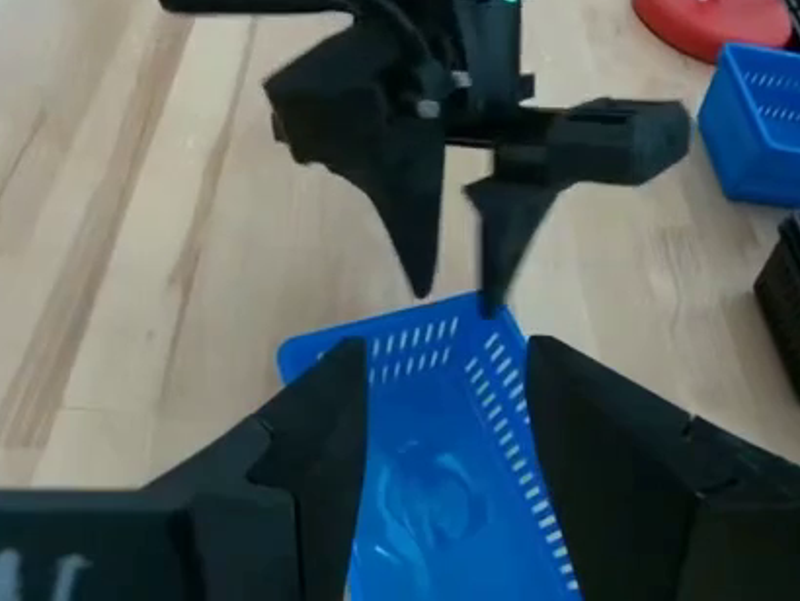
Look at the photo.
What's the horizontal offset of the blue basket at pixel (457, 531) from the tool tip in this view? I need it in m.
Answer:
For the blue basket at pixel (457, 531): 0.022 m to the right.
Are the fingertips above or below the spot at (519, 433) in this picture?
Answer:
The fingertips appear above the spot at (519, 433) in the picture.
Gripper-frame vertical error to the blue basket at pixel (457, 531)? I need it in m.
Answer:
In the tool frame, the vertical correction needed to align with the blue basket at pixel (457, 531) is 0.171 m down.
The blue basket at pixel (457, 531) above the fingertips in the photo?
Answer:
No.
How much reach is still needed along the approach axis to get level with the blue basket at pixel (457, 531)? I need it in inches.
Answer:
Estimated 5.4 in.
